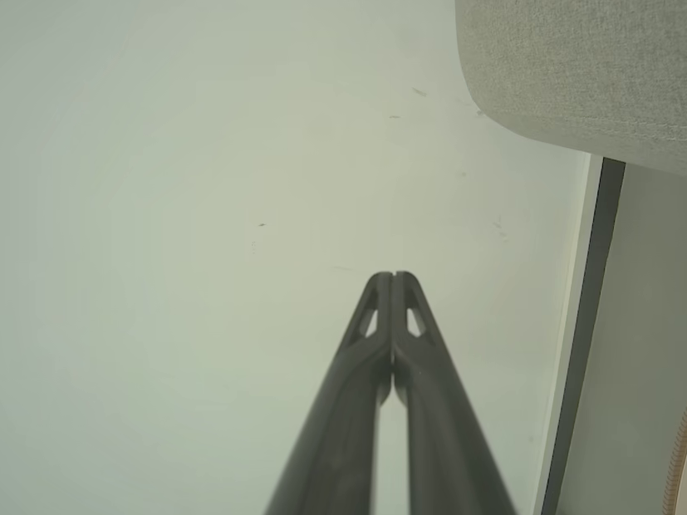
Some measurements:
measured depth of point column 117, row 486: 86.6 cm
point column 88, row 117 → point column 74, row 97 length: 2.7 cm
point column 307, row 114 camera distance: 57.6 cm
